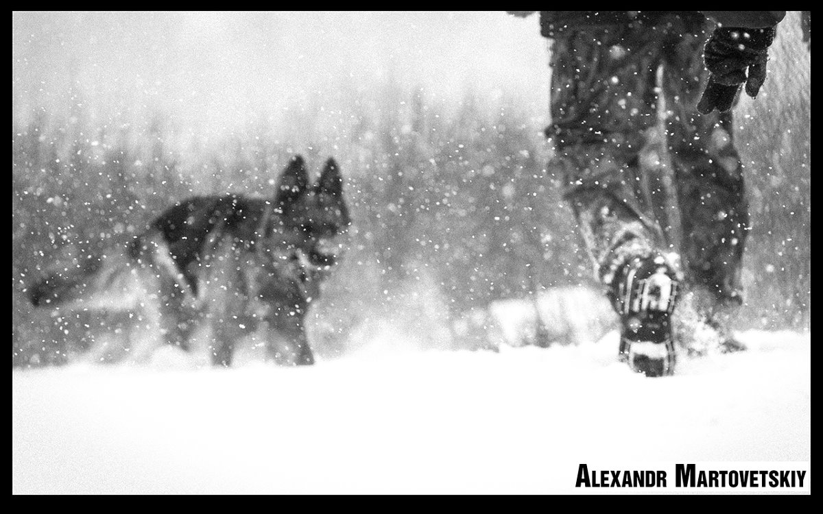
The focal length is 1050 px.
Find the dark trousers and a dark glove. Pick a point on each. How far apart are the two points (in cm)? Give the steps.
Dark trousers: at (647, 151), depth ≈ 264.0 cm
Dark glove: at (734, 65), depth ≈ 236.9 cm
Difference across the image ≈ 21.3 cm
Depth difference = 264.0 − 236.9 = 27.1 cm
Total distance = √(difference across the image² + depth difference²) = √(21.3² + 27.1²) = 34.5 cm
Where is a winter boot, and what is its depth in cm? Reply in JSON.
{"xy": [647, 314], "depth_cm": 227.9}
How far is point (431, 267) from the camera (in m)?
2.823
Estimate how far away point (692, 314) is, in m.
2.573
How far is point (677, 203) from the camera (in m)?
2.639
